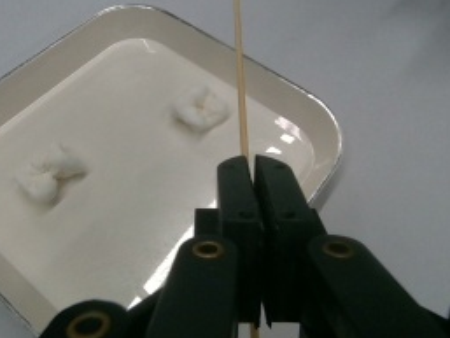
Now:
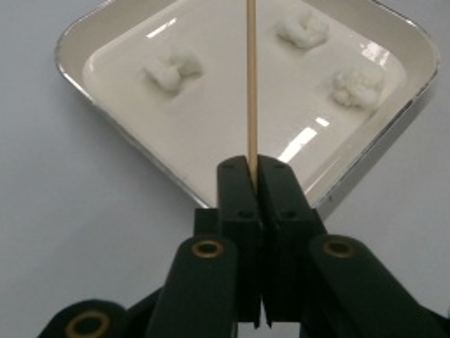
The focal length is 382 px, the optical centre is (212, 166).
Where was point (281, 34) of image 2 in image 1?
[176, 115]
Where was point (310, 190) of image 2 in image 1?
hidden
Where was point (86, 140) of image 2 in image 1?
out of view
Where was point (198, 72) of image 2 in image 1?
[81, 173]
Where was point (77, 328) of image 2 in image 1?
on the gripper
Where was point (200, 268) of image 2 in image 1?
on the gripper
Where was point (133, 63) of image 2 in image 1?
[9, 166]
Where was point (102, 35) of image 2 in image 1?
out of view
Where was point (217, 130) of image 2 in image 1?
[101, 245]
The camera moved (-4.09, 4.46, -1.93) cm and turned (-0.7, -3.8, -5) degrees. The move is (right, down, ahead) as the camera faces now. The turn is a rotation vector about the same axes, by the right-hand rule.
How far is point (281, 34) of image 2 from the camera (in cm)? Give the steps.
Same point in image 1: (176, 115)
Lens distortion: small
Without the rotation = (176, 115) rotated by (0.7, 3.8, 5) degrees = (206, 109)
Disparity in x = 206 − 281 = -75 px
Pixels from centre = 206 − 212 = -6 px
Depth = (focal length × move right − pixels from centre × move ahead) ÷ disparity = (382 × (-4.09) − (-6) × (-1.93)) ÷ (-75) = (-1562.38 − 11.58) ÷ (-75) = -1573.96 ÷ (-75) = 21.0 cm
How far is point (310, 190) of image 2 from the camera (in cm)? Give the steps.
Same point in image 1: hidden, so can't triangulate
Estimated depth ≈ 16.5 cm
